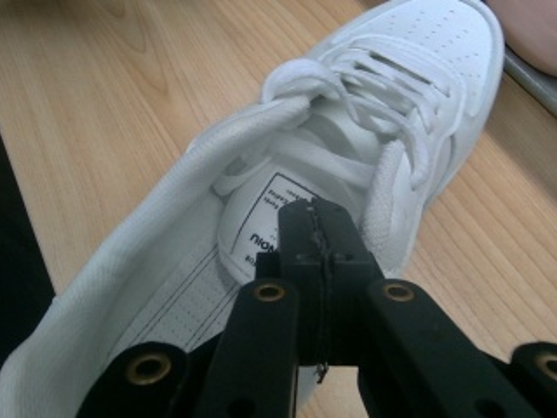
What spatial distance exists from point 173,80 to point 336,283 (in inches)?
8.13

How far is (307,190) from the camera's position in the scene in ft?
0.501

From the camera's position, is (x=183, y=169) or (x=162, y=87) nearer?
(x=183, y=169)

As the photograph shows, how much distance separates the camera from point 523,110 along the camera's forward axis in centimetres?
23.6

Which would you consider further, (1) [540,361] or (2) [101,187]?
(2) [101,187]

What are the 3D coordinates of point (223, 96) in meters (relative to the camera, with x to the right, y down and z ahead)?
(-0.035, -0.071, 0.238)

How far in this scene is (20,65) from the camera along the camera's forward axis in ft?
0.807

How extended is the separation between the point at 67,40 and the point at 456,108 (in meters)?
0.250

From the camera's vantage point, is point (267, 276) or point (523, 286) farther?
point (523, 286)

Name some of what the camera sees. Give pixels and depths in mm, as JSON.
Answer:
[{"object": "white sneaker", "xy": [328, 166], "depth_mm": 145}]

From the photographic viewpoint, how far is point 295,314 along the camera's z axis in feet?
0.216

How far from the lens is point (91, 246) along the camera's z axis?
0.198m

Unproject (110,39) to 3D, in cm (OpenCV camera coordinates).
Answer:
(-11.5, -11.6, 25.6)

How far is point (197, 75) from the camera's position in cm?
24.5

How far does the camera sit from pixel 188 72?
0.245 metres

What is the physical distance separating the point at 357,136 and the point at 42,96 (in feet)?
0.674

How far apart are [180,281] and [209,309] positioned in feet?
0.057

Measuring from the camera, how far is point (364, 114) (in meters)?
0.145
